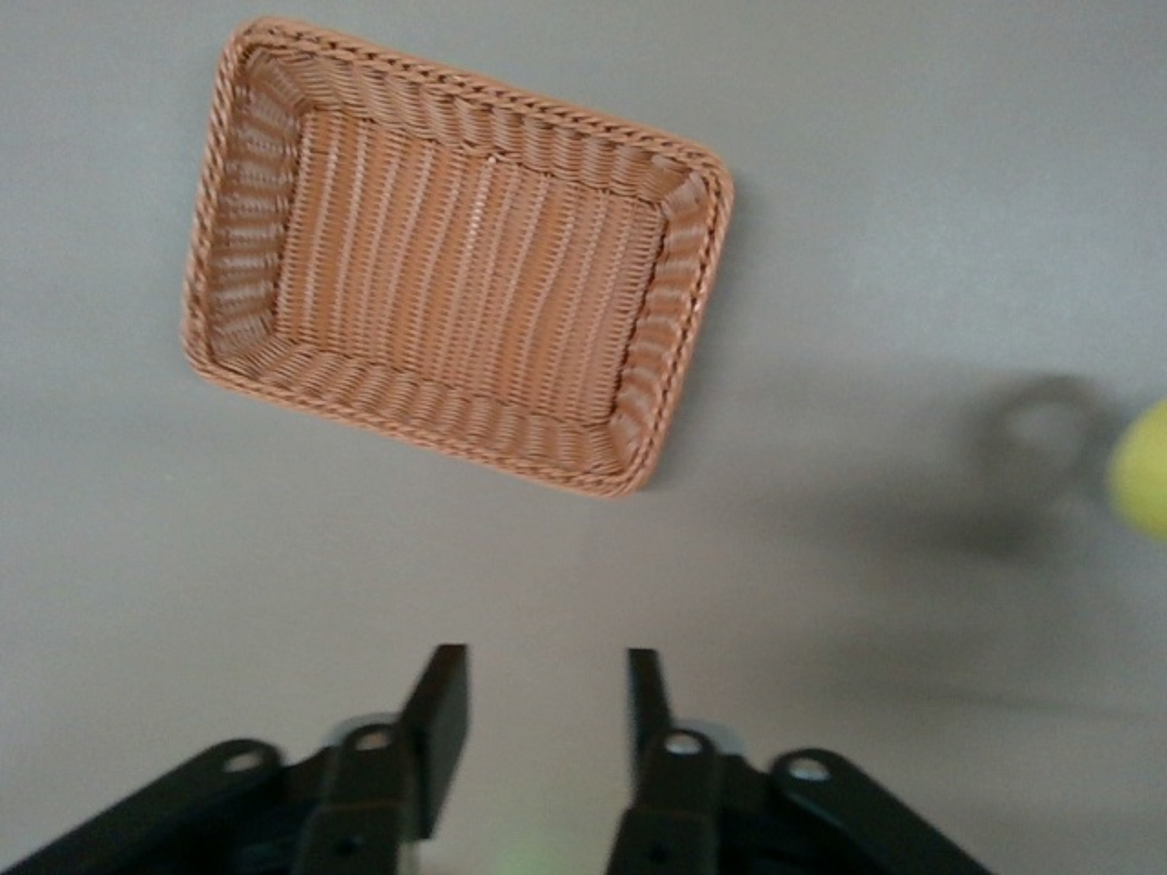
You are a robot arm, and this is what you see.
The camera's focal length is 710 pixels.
Let me know whether the brown basket exceeds 100 millimetres in width. Return a boolean.
=> True
What's the depth of the brown basket in this frame? Roughly is fine. Don't use digits.
=> Five hundred twenty-nine millimetres
